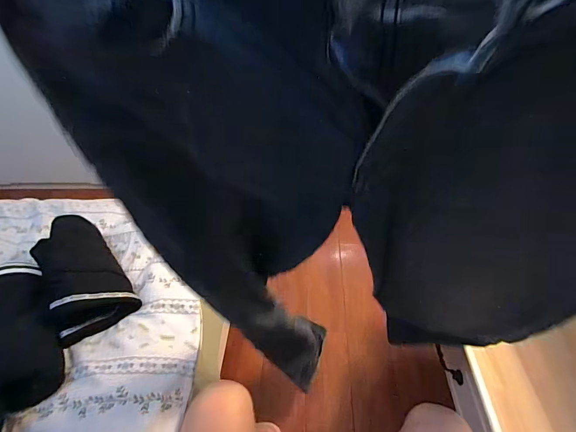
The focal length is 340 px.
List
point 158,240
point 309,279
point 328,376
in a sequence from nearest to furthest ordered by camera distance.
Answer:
point 158,240, point 328,376, point 309,279

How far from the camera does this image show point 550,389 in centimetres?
77.3

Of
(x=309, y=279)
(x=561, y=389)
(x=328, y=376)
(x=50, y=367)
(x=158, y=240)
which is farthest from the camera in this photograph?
(x=309, y=279)

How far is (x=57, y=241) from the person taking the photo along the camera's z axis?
26.96 inches

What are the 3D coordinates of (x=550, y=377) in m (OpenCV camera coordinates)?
(0.593, 0.365, 0.776)

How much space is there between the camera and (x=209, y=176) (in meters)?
0.292

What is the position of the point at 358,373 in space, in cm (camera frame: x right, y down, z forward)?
(20.7, 46.5, 101.4)

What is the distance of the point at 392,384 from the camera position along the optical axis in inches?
39.90

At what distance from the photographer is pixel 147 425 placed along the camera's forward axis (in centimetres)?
51.5

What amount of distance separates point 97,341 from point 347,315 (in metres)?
0.785

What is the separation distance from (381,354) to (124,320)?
0.752 metres

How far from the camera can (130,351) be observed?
587 millimetres

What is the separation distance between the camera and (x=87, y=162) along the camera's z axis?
275 millimetres

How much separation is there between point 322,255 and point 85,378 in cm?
94.0

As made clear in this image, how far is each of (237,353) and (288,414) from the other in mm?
222

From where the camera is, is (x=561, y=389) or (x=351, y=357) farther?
(x=351, y=357)

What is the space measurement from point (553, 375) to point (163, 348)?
84.2cm

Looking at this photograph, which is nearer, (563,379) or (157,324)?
(157,324)

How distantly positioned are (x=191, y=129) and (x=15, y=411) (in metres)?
0.551

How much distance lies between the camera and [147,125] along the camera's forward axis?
241mm

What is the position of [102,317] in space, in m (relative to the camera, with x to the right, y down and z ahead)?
(-0.345, 0.188, 0.640)

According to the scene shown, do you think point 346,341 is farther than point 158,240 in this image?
Yes

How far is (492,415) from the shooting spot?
23.52 inches
